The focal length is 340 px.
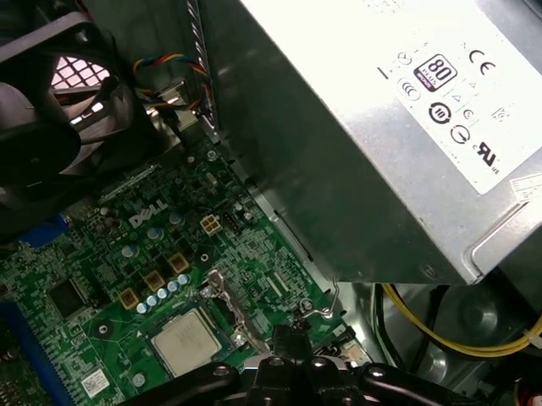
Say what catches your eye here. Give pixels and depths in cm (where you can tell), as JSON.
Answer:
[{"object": "big grey power supply", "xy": [381, 127], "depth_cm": 9.3}, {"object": "thin wire socket lever", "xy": [336, 292]}, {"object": "cpu", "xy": [184, 342], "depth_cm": 20.2}, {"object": "fan", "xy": [50, 110], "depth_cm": 12.3}]

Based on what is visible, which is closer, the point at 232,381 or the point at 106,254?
the point at 232,381

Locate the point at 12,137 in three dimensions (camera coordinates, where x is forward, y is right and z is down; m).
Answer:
(0.114, -0.089, -0.024)

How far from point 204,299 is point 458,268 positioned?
162 mm

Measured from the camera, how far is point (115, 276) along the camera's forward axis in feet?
0.700

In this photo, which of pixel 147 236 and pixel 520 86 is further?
pixel 147 236

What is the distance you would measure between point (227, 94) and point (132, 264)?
0.412 ft

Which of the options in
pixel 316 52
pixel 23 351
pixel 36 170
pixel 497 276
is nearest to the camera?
pixel 316 52

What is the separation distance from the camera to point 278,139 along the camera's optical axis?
0.145 m

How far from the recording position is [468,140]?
0.094 m

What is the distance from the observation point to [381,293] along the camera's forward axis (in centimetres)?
21.3

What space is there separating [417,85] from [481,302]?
20.7cm

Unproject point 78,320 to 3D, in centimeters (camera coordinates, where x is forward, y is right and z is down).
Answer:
(20.6, -12.0, 7.0)

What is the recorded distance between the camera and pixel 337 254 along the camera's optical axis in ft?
0.567

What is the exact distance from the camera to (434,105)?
0.096m

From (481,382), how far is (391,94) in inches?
8.68

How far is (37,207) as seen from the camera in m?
0.162

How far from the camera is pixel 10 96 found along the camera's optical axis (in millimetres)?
115
